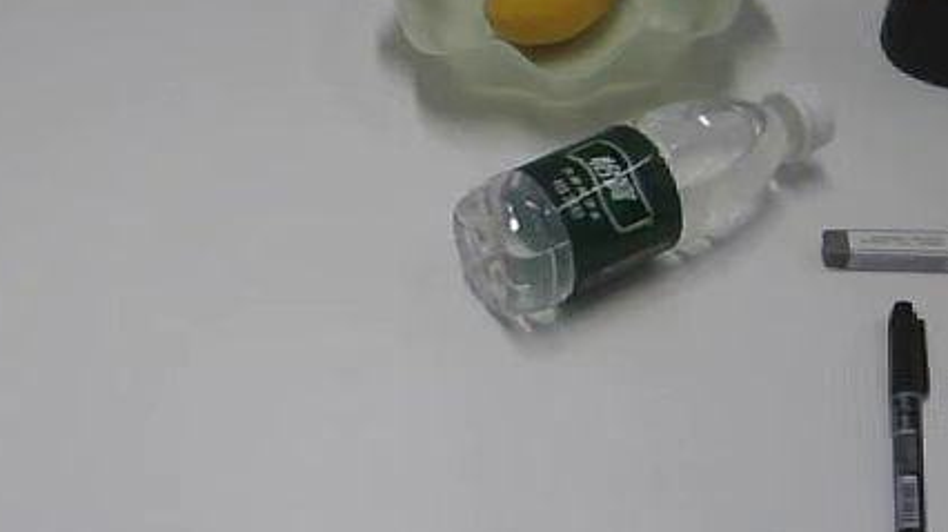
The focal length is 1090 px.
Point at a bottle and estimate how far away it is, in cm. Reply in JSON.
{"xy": [668, 185], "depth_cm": 44.2}
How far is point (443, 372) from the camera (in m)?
0.449
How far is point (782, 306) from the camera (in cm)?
45.7
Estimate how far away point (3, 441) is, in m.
0.446
